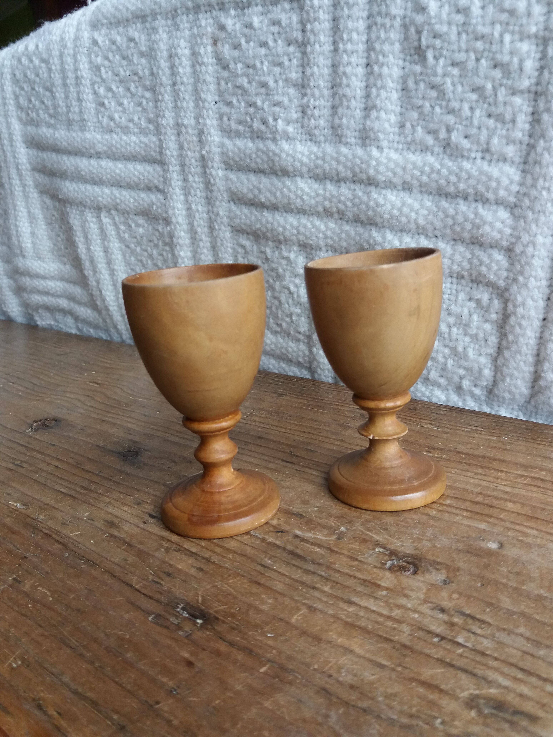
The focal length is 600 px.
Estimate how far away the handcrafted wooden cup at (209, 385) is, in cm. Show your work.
Opposite edges: (190, 265), (229, 535)
Actual size ≈ 11.2 cm
Size in pixels = √((229 - 190)² + (535 - 265)²) = 273 px
Depth = focal length × actual size / size in pixels = 600 × 11.2 / 273 = 24.6 cm
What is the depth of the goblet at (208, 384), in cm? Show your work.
Opposite edges: (189, 265), (223, 538)
Actual size ≈ 11.2 cm
Size in pixels = √((223 - 189)² + (538 - 265)²) = 275 px
Depth = focal length × actual size / size in pixels = 600 × 11.2 / 275 = 24.4 cm
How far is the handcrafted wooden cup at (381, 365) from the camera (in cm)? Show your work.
Opposite edges: (371, 250), (392, 510)
Actual size ≈ 10.9 cm
Size in pixels = √((392 - 371)² + (510 - 250)²) = 261 px
Depth = focal length × actual size / size in pixels = 600 × 10.9 / 261 = 25.1 cm
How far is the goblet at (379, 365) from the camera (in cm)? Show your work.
Opposite edges: (371, 250), (397, 510)
Actual size ≈ 10.9 cm
Size in pixels = √((397 - 371)² + (510 - 250)²) = 261 px
Depth = focal length × actual size / size in pixels = 600 × 10.9 / 261 = 25.1 cm
